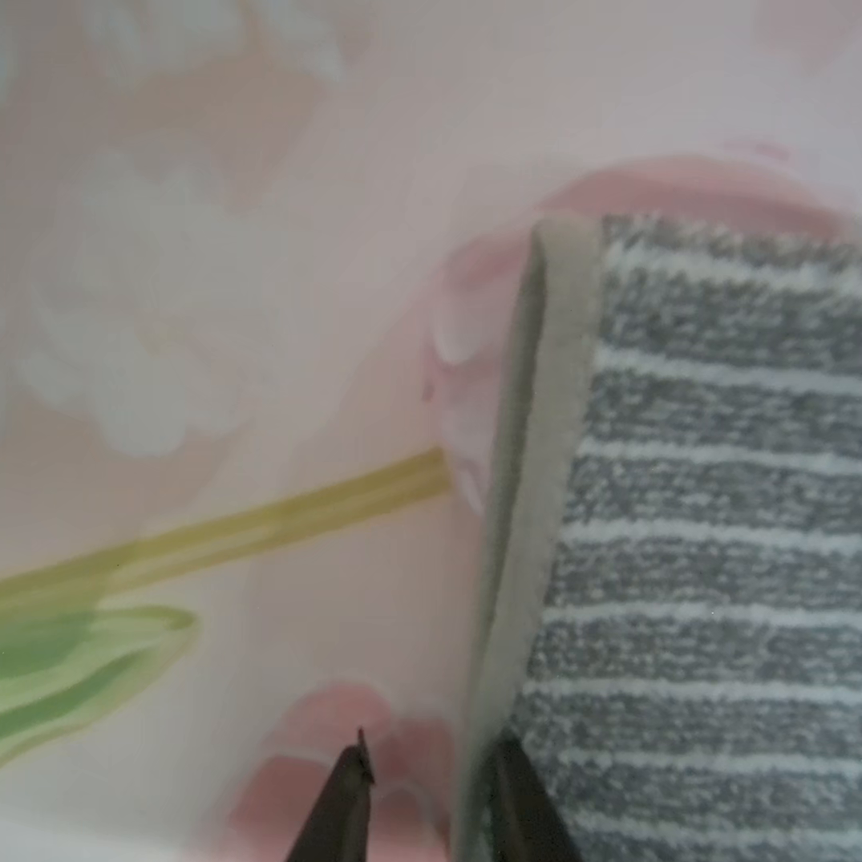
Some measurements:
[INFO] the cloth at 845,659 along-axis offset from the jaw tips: 0.005m.
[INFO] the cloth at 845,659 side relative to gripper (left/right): Right.
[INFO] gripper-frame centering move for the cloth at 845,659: 0.069m to the right, 0.020m up.
